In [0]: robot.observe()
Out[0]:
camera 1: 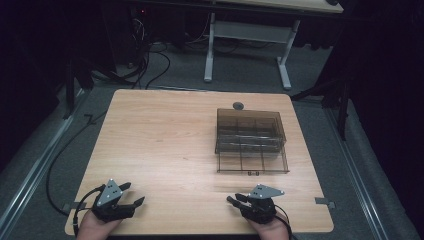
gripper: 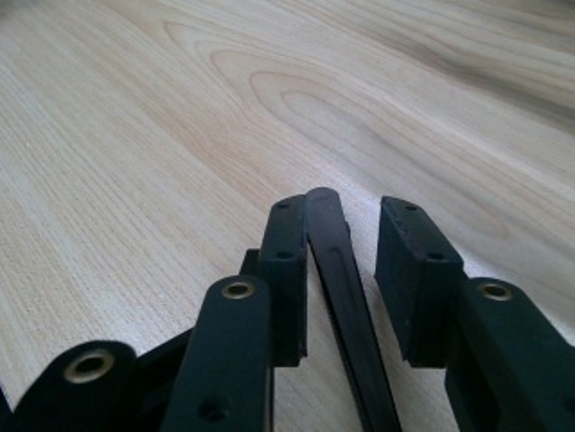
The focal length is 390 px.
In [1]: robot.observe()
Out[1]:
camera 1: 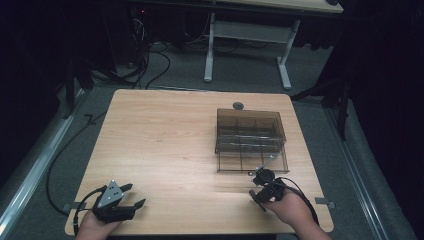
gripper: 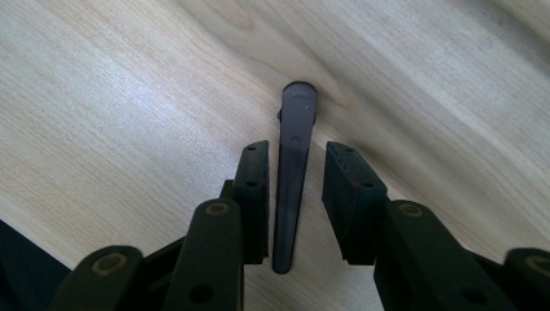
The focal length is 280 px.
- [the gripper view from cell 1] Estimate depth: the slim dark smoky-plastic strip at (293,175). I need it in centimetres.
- Somewhere near 10 cm.
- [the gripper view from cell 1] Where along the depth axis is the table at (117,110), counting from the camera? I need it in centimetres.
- That's 12 cm.
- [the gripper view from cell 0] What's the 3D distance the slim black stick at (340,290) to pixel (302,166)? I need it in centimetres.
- Close to 6 cm.
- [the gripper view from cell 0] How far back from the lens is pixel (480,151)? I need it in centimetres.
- About 13 cm from the camera.
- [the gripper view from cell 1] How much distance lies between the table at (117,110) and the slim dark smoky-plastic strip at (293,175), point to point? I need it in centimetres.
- Roughly 8 cm in a straight line.
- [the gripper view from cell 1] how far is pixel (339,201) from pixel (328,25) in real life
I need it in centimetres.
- Just about 7 cm.
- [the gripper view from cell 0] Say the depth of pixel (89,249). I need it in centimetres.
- Around 14 cm.
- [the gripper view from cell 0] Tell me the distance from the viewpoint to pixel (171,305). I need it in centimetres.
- Approximately 12 cm.
